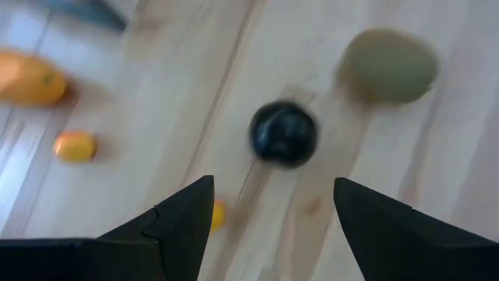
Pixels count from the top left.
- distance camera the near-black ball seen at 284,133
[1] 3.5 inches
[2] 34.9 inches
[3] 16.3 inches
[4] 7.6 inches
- [4]
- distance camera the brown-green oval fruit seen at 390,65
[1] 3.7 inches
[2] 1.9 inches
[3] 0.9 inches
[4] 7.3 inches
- [4]
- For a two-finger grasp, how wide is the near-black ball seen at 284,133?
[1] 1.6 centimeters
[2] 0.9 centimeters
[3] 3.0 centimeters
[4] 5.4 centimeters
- [4]
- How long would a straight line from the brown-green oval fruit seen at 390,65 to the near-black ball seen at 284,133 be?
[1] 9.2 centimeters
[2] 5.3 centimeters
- [1]
